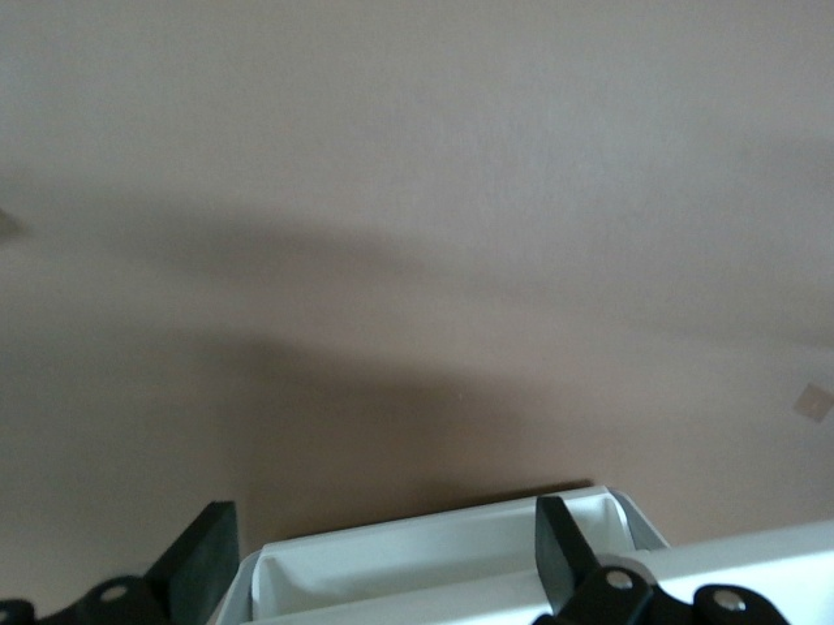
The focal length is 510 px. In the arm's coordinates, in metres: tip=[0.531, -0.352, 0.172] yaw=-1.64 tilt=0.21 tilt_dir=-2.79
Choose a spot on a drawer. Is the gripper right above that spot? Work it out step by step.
Drawer: pixel (429, 560)
Where the gripper would land: (382, 339)
Offset right in the picture ~ 0.026 m
Offset up in the picture ~ -0.156 m
Picture right, in the arm's axes = (cos(yaw), sin(yaw)) = (cos(-1.64), sin(-1.64)) = (-0.069, -0.998)
Picture up, in the arm's axes = (-sin(yaw), cos(yaw)) = (0.998, -0.069)
Move = offset right * picture right + offset up * picture up = 0.026 * (-0.069, -0.998) + (-0.156) * (0.998, -0.069) = (-0.157, -0.015) m
New position = tip + move = (0.531, -0.352) + (-0.157, -0.015) = (0.374, -0.367) m
Distance to move = sqrt((-0.157)**2 + (-0.015)**2) = 0.158 m
Lined up (within 0.02 m)? 0.158 >= 0.02, so no
